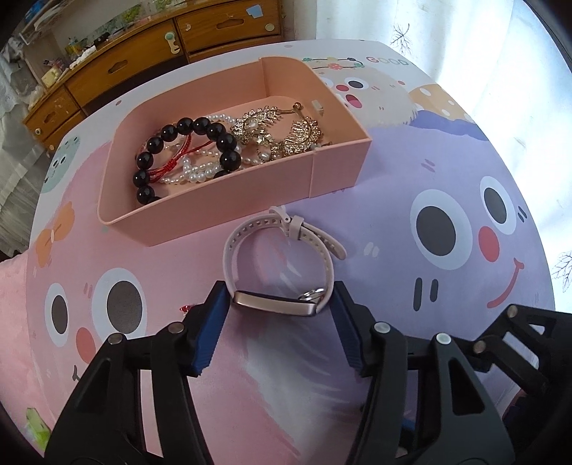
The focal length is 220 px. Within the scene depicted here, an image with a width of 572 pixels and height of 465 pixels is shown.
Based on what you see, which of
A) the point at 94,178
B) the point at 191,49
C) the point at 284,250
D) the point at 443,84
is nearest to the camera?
the point at 284,250

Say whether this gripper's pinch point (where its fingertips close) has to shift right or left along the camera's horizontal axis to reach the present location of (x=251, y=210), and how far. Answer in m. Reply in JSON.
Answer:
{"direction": "left", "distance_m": 0.020}

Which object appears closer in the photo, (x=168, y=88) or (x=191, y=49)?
(x=168, y=88)

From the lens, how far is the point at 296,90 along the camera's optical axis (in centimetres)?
18.2

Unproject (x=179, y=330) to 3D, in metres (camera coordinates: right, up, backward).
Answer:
(-0.039, -0.041, -0.072)

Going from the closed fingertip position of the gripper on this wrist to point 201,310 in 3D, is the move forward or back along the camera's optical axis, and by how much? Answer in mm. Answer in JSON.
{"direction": "back", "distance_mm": 41}

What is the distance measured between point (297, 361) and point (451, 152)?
23.9 centimetres

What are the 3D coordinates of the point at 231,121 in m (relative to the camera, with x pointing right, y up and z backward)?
(-0.044, 0.094, -0.183)

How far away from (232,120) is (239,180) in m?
0.101

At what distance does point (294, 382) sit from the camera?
0.109 meters

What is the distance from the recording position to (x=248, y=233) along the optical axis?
143 mm

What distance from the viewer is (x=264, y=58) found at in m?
0.163

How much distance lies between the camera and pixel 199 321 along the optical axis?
0.081 metres

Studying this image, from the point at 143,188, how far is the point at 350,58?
12.80 inches

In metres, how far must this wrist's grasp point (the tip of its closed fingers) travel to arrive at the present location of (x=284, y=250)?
0.022

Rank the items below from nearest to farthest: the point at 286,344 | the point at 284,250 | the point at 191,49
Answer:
the point at 286,344 < the point at 284,250 < the point at 191,49

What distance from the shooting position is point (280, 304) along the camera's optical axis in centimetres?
10.4

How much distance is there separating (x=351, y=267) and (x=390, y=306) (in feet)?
0.123

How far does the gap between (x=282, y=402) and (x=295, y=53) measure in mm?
400

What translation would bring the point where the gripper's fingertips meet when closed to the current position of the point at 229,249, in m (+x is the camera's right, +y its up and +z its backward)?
(-0.031, 0.020, -0.001)

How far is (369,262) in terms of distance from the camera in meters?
0.136

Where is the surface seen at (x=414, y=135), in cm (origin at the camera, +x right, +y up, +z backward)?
(13.7, 9.1, -18.0)

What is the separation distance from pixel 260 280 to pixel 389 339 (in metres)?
0.088

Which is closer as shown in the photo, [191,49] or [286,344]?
[286,344]

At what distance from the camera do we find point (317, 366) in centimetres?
11.2

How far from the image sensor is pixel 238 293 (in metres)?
0.108

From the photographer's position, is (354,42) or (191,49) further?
(191,49)
